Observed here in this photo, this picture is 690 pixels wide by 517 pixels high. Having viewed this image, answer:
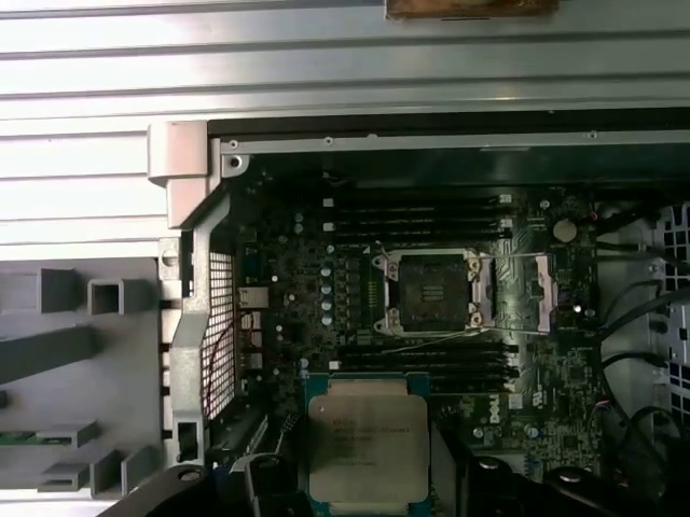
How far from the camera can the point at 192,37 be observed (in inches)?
15.62

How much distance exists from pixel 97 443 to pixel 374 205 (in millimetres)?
329

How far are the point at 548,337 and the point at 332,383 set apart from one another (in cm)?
27.6

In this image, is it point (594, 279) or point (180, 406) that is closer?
point (180, 406)

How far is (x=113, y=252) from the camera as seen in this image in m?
0.393

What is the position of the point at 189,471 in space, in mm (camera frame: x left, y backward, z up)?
(39, -106, -52)

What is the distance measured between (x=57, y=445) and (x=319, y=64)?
40.8cm

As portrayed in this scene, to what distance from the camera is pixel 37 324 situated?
38.7cm

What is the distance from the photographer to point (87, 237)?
39.4cm

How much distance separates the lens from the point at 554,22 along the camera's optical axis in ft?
1.300

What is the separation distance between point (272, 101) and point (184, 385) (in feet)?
0.901

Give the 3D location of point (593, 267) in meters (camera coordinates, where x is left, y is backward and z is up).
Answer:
(-0.217, -0.369, -0.003)

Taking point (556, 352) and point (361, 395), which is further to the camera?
point (556, 352)

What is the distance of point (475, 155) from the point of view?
0.283 metres

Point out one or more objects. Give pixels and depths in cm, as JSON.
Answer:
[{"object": "cpu", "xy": [367, 442], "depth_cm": 15.2}, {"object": "socket", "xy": [431, 292], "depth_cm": 36.8}]

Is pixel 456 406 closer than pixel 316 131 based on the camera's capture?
No

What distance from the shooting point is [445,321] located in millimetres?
366

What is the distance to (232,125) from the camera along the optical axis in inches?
8.79
